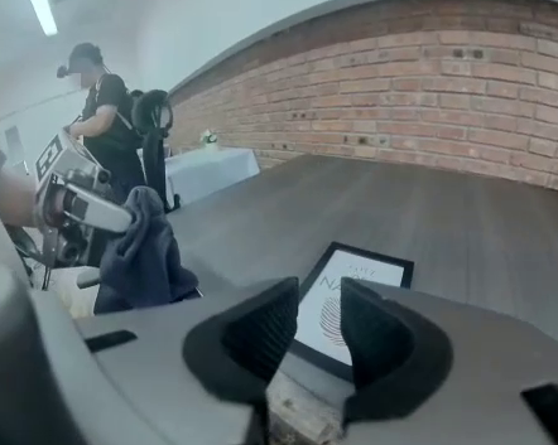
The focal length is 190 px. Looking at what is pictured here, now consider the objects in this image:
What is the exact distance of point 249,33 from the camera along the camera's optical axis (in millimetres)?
704

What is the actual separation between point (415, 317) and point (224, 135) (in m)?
1.732

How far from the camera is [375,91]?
1.916ft

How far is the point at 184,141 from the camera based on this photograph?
2.269m

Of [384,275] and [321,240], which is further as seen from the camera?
[321,240]

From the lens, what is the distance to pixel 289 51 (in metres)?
0.742

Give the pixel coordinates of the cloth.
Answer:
(143, 254)

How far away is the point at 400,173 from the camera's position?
1.932ft

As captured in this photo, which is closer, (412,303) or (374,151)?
(412,303)

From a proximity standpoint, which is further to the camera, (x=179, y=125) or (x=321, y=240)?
(x=179, y=125)

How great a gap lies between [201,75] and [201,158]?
0.878m

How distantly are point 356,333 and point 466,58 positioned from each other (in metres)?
0.838

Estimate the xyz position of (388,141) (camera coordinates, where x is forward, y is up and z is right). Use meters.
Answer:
(0.658, 0.330, 0.451)

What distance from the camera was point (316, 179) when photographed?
2.161 feet

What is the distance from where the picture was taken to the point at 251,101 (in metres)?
1.108

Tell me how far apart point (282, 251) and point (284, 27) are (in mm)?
1017

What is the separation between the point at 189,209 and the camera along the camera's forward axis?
61.2cm

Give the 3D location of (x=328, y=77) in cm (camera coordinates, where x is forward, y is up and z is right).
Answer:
(68.9, 65.8, 20.6)
